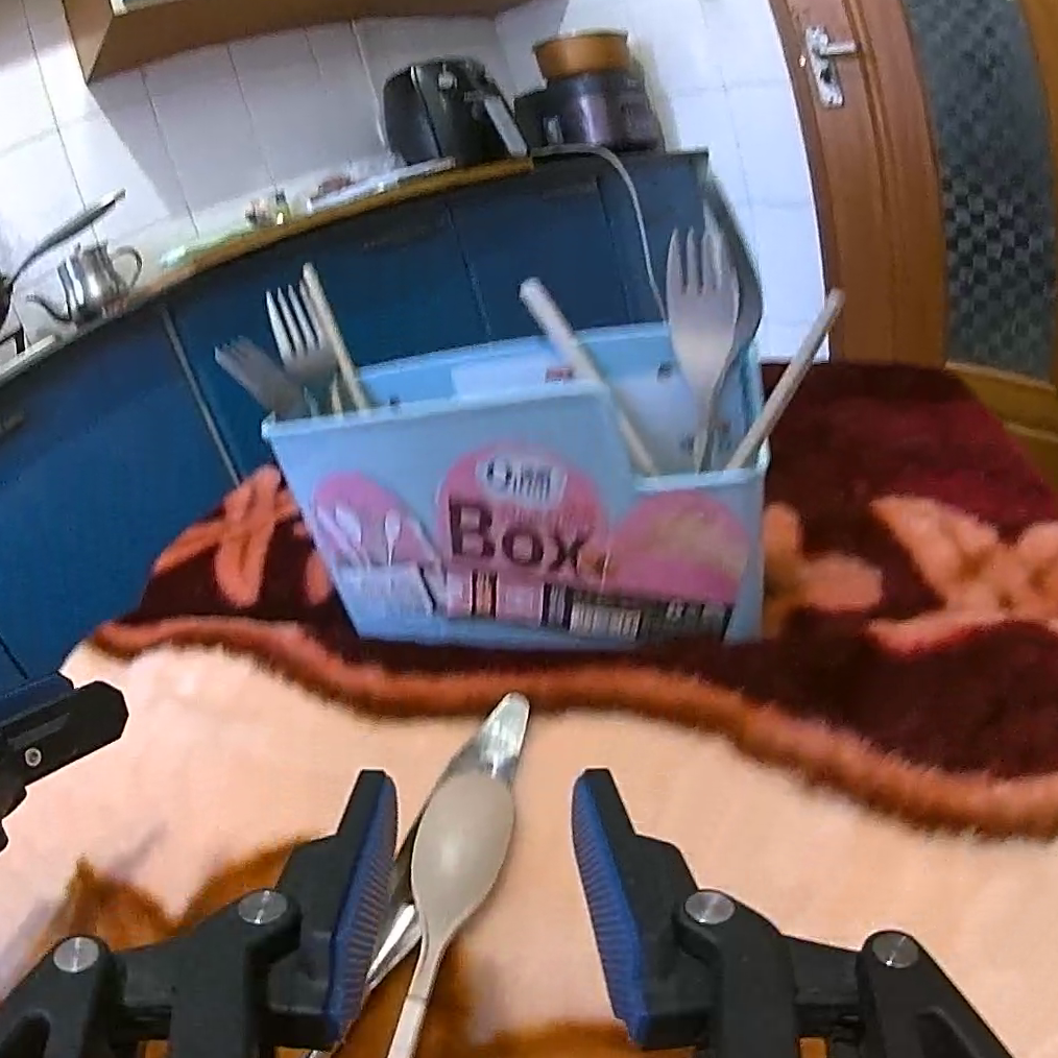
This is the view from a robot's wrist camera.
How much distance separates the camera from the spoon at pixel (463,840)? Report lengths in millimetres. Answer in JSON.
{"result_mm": 188}
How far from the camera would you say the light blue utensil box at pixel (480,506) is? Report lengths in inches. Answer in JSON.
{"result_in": 8.8}
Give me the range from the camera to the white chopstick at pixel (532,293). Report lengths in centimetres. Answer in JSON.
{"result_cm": 22.5}
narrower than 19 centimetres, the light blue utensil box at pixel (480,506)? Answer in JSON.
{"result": true}
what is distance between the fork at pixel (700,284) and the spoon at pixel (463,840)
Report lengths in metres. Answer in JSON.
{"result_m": 0.210}
